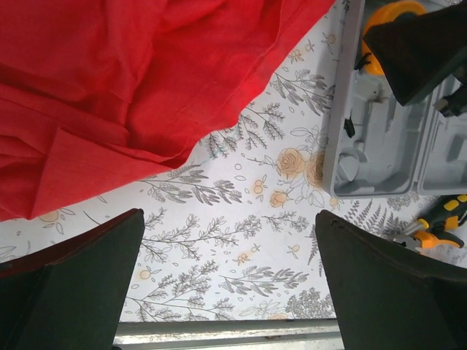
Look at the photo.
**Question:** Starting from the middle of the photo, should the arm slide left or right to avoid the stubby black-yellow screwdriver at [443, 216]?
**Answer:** left

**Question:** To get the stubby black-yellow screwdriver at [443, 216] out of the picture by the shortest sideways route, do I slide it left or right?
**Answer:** right

